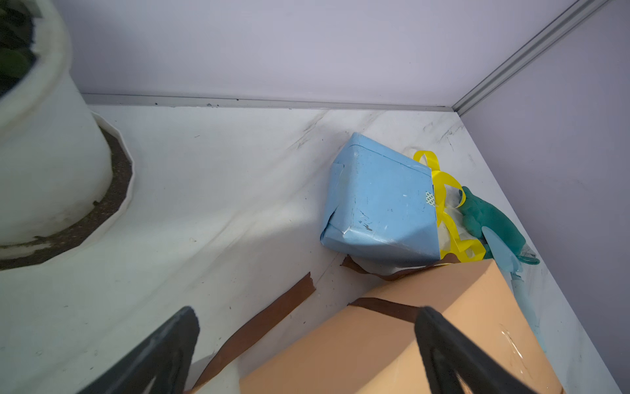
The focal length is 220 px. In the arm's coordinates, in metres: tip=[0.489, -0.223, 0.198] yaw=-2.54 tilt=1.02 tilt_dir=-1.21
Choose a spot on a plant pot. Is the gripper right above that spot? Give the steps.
Plant pot: pixel (50, 153)
Spot straight below the gripper: (251, 323)
Error right in the image ≈ -0.158 m
Error up in the image ≈ 0.091 m
Image right, in the arm's axes = (cos(yaw), sin(yaw)) = (cos(-2.54), sin(-2.54)) = (-0.824, -0.566)
Image up, in the arm's axes = (-sin(yaw), cos(yaw)) = (0.566, -0.824)
Move = error right * image right + error up * image up = -0.158 * (-0.824, -0.566) + 0.091 * (0.566, -0.824) = (0.182, 0.014) m
Target = tip + move = (0.489, -0.223) + (0.182, 0.014) = (0.671, -0.209) m
Distance to move = sqrt(0.182^2 + 0.014^2) = 0.183 m
Lined up (within 0.02 m)? 0.183 >= 0.02, so no
